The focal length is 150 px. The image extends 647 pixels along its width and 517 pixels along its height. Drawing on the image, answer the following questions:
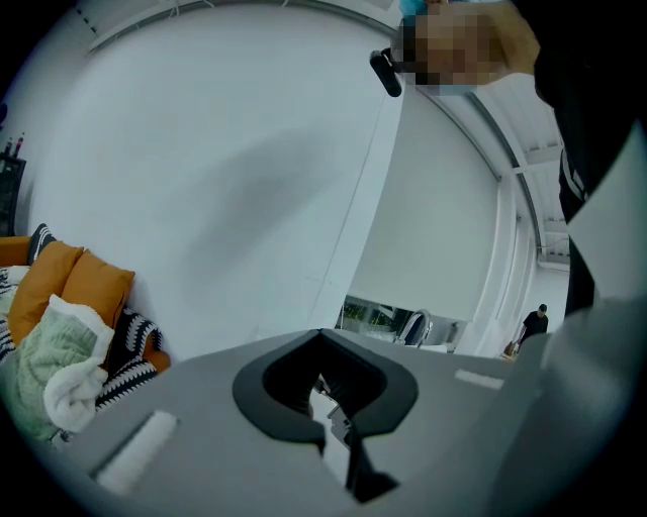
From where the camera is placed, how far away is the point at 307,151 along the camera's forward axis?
41.5cm

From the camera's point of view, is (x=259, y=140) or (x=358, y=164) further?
(x=358, y=164)

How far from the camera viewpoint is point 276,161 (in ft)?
1.312

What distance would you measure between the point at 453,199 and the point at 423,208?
0.338 metres

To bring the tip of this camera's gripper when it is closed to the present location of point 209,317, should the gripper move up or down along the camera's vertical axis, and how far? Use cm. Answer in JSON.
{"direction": "down", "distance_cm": 14.4}

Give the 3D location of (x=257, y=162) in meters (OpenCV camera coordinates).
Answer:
(-0.183, -0.276, 0.388)

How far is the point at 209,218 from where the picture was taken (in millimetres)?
378

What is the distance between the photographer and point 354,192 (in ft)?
1.511

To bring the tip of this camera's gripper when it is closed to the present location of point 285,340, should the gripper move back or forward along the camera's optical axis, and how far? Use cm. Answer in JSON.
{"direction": "back", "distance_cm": 1.9}

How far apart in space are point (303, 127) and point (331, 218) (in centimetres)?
31.4

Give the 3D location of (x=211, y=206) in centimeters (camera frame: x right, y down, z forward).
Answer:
(-31.0, -14.2, 37.5)

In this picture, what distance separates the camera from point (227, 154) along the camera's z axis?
0.366m

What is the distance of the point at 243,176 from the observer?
38.5cm

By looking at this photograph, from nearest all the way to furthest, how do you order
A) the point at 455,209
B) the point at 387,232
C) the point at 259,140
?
the point at 259,140
the point at 387,232
the point at 455,209

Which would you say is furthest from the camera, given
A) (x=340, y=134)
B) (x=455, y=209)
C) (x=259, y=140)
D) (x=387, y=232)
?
(x=455, y=209)

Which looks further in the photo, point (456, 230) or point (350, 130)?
point (456, 230)

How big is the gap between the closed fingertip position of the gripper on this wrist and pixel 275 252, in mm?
352

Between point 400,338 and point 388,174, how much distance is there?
732mm

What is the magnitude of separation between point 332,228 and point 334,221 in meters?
0.023

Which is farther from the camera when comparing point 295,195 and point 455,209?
point 455,209

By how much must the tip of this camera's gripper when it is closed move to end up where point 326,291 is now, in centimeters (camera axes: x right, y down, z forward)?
(1.2, 5.9, 36.4)

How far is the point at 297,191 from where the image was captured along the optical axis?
0.423 m

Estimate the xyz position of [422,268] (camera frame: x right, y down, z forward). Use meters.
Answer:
(0.572, 0.069, 0.758)

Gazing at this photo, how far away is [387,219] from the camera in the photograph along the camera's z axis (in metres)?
0.677

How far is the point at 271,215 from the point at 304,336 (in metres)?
0.383

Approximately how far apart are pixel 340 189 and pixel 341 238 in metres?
0.155

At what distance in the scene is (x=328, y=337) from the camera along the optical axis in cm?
9.6
